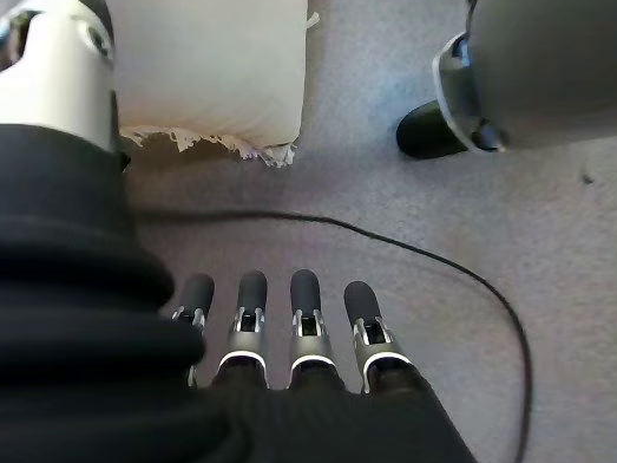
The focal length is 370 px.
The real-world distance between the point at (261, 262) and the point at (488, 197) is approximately 28.2 cm.
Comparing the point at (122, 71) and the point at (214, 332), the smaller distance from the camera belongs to the point at (122, 71).
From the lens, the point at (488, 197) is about 43.1 cm away.
